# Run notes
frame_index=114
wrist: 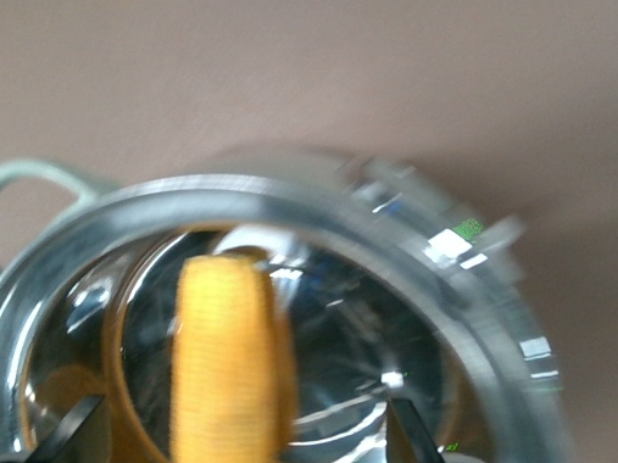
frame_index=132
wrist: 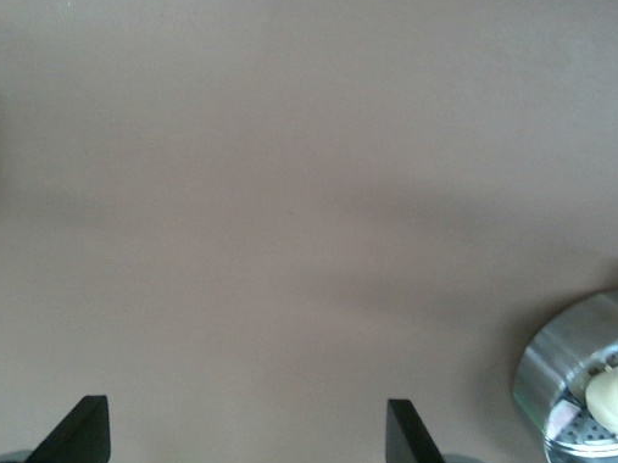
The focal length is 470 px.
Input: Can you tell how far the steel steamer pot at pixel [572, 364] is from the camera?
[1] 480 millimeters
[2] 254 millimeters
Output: 1
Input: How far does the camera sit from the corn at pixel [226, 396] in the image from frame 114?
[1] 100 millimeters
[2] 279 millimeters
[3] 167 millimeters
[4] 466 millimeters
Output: 3
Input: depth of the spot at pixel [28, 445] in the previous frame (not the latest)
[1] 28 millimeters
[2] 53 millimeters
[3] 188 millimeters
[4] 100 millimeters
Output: 3
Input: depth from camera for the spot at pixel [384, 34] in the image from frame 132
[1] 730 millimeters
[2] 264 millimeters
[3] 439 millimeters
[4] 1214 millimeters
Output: 3
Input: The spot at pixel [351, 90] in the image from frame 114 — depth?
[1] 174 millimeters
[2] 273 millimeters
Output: 2
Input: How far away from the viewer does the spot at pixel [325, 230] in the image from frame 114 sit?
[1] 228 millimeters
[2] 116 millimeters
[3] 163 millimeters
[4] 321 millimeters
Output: 3
